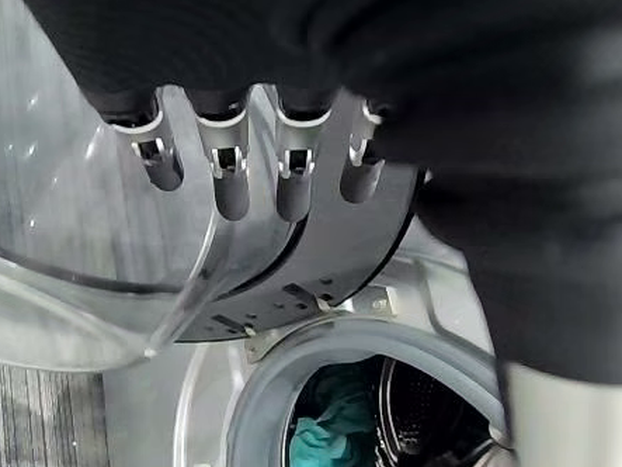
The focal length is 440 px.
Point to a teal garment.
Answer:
(326, 443)

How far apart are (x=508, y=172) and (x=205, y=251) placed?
0.20m

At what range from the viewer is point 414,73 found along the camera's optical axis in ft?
0.22

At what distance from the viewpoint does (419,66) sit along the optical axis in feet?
0.22

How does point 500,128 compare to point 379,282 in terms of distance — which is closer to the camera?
point 500,128

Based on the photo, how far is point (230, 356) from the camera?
437 mm

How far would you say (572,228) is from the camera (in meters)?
0.07

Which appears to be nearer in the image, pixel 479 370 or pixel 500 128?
pixel 500 128

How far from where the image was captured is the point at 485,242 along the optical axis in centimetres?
7.6

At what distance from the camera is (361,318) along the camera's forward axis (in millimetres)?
338

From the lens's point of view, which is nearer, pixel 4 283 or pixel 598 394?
pixel 598 394

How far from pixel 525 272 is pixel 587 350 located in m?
0.02

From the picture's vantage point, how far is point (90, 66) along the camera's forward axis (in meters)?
0.09

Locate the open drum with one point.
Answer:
(375, 459)

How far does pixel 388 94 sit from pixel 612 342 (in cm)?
5.2

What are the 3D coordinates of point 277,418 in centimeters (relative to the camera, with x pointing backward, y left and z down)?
(-44.7, 3.5, 19.5)

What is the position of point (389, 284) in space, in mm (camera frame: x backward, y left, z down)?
(-340, -59, 40)

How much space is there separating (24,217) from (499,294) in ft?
0.80

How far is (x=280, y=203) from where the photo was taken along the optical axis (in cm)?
18.4
